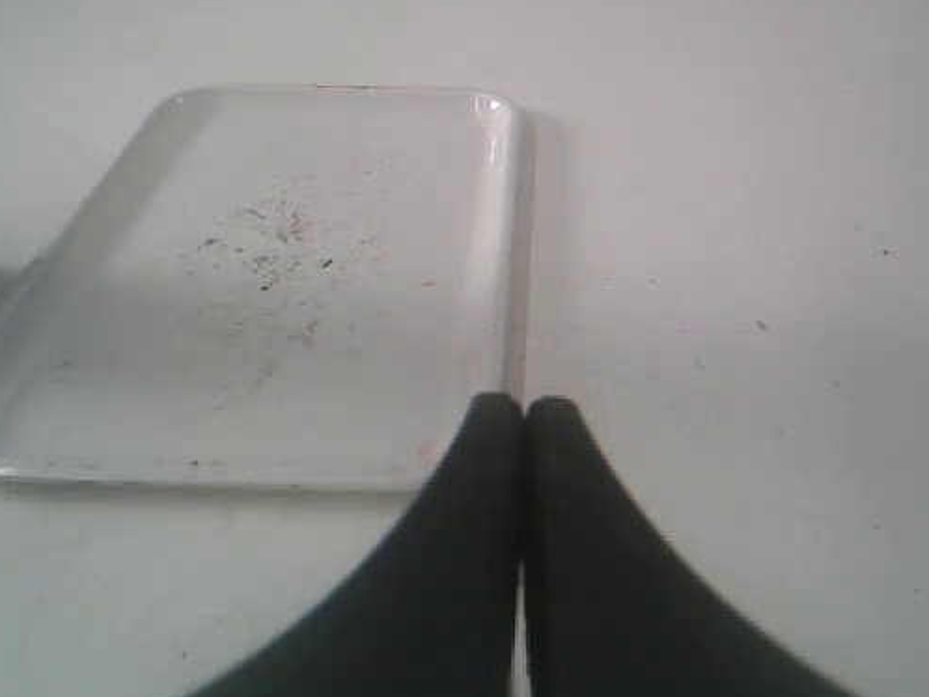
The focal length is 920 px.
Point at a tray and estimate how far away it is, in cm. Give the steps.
Location: (267, 308)
Endpoints: (25, 278), (506, 292)
Apparent span = √((506 − 25)² + (292 − 278)²) = 481 px
Physical span ≈ 19.6 cm
Distance from the camera = focal length × physical span / apparent span = 920 × 19.6 / 481 = 37.5 cm
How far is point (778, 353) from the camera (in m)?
0.35
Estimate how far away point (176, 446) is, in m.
0.32
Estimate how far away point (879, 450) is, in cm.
31.8
